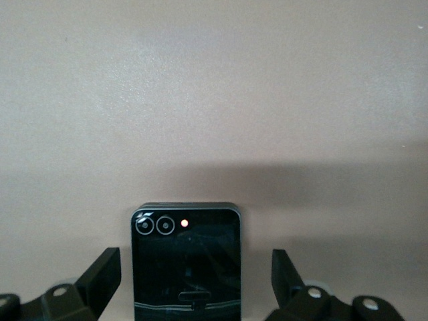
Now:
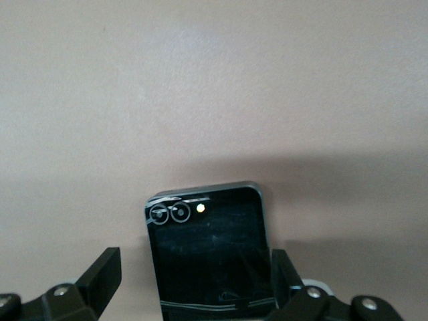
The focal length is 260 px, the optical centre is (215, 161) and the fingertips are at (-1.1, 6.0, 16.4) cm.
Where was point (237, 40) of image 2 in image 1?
[191, 63]
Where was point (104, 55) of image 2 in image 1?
[64, 64]
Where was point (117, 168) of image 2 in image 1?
[71, 172]
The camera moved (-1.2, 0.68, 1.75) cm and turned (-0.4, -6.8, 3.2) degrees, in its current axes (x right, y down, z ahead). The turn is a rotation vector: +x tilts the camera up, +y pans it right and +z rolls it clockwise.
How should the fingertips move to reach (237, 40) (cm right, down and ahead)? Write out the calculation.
Match in image 1: (191, 63)
Lens distortion: small
Without the rotation = (191, 63) rotated by (0.4, 6.8, -3.2) degrees = (216, 62)
Disparity in y = 62 - 40 = 22 px
Pixels from centre = 62 - 161 = -99 px
Depth = (focal length · move down - pixels from centre · move ahead) / disparity = (260 · 0.68 - (-99) · 1.75) / 22 = (176.8 - (-173.25)) / 22 = 350.05 / 22 = 15.9 cm
Right of the camera = (x - centre x) · depth / focal length = (237 - 215) · 15.9 / 260 = 1.3 cm
Down from the camera = (y - centre y) · depth / focal length = (40 - 161) · 15.9 / 260 = -7.4 cm
Offset = (right, down, depth) - fingertips = (1.3, -7.4, 15.9) - (-1.1, 6.0, 16.4) = (2.4, -13.4, -0.5) cm
Would the fingertips close on that exact spot? no
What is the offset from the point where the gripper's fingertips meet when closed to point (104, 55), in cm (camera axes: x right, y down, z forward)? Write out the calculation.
Match in image 1: (64, 64)
Lens distortion: small
Without the rotation = (64, 64) rotated by (0.4, 6.8, -3.2) degrees = (98, 75)
Disparity in y = 75 - 55 = 20 px
Pixels from centre = 75 - 161 = -86 px
Depth = (focal length · move down - pixels from centre · move ahead) / disparity = (260 · 0.68 - (-86) · 1.75) / 20 = (176.8 - (-150.5)) / 20 = 327.3 / 20 = 16.4 cm
Right of the camera ≈ -7.1 cm
Down from the camera ≈ -6.8 cm
Offset = (right, down, depth) - fingertips = (-7.1, -6.8, 16.4) - (-1.1, 6.0, 16.4) = (-6.0, -12.8, 0.0) cm
Would the fingertips close on that exact spot? no
